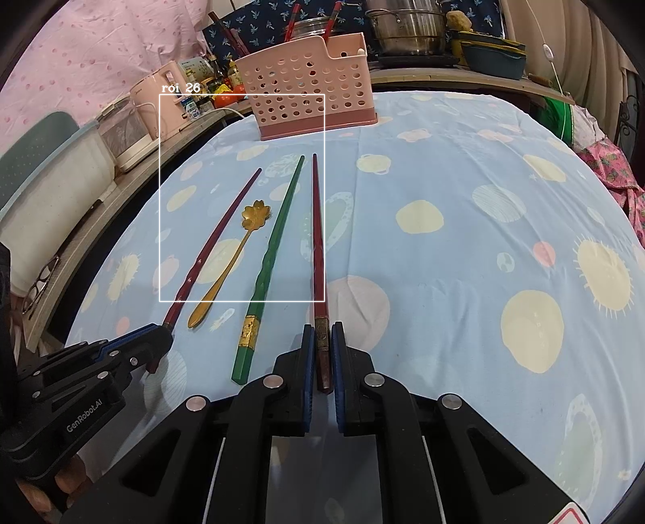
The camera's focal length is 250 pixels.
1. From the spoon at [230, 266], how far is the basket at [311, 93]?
The estimated distance from the basket at [311, 93] to the spoon at [230, 266] is 269 mm.
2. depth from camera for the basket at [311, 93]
The distance between the lens and the basket at [311, 93] is 282 mm.
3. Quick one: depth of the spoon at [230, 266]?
The photo places the spoon at [230, 266] at a depth of 180 mm.
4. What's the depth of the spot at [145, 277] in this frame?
The spot at [145, 277] is at a depth of 205 mm.
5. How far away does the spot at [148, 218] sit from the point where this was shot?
From the lens, the spot at [148, 218] is about 294 mm away.
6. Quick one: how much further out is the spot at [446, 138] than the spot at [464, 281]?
Taking the spot at [464, 281] as the reference, the spot at [446, 138] is farther away by 106 mm.
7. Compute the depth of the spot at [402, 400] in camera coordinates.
The camera is separated from the spot at [402, 400] by 64 mm.
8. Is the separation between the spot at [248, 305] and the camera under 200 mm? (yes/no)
Yes.
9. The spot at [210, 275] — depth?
Measured from the camera, the spot at [210, 275] is 179 mm away.
